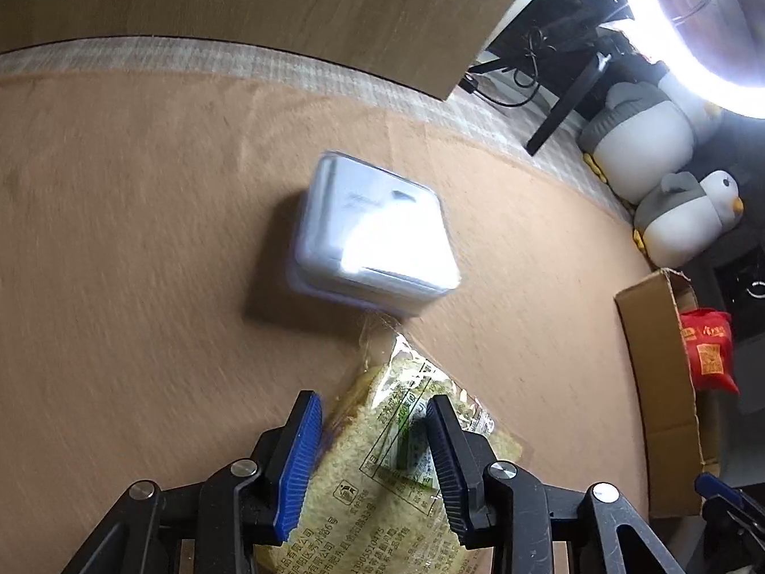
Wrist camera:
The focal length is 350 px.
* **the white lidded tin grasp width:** 7.5 cm
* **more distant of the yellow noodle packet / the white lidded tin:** the white lidded tin
